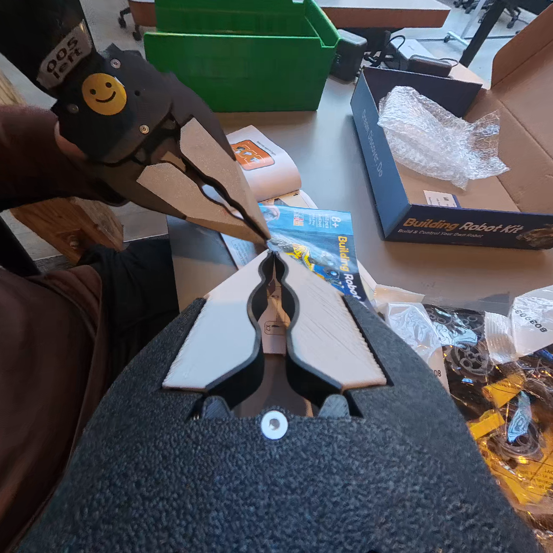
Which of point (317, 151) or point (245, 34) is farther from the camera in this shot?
point (245, 34)

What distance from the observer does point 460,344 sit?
19.7 centimetres

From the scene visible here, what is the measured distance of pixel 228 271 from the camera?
0.261m

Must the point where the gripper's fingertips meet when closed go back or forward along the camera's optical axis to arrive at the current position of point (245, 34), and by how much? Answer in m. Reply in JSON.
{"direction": "forward", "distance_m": 0.313}

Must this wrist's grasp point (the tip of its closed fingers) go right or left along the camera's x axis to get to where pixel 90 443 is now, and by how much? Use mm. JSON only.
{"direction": "left", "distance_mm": 41}

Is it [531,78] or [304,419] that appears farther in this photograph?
[531,78]

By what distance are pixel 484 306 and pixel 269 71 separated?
442 mm

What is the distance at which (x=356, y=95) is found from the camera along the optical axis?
0.409m

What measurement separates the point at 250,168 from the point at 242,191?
13.9cm

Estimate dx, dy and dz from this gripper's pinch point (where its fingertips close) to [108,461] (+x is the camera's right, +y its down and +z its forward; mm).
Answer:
(-35, 53, -104)

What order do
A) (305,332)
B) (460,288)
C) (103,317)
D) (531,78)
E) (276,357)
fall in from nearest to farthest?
(305,332), (276,357), (460,288), (103,317), (531,78)

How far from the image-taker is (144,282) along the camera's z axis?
0.349m

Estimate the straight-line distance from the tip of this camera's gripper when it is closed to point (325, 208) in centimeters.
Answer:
19.5

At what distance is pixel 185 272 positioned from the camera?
0.256 meters

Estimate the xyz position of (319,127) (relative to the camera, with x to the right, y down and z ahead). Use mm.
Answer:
(76, -264, 412)

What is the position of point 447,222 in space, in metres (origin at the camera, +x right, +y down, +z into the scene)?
(0.192, -0.060, 0.261)

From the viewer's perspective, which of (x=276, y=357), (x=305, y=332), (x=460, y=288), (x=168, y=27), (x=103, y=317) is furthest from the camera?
(x=168, y=27)

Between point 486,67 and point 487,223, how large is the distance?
334.8 cm

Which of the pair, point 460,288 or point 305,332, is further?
point 460,288

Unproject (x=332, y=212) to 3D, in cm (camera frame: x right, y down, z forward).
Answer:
(7.3, -8.3, 30.3)

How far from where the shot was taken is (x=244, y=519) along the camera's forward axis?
3.9cm

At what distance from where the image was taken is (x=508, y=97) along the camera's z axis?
15.13 inches

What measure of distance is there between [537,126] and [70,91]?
55.7 centimetres

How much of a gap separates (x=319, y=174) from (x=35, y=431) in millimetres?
421

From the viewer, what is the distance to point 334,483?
0.043 m

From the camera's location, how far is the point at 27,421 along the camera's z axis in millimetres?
192

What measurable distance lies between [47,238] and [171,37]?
2.881ft
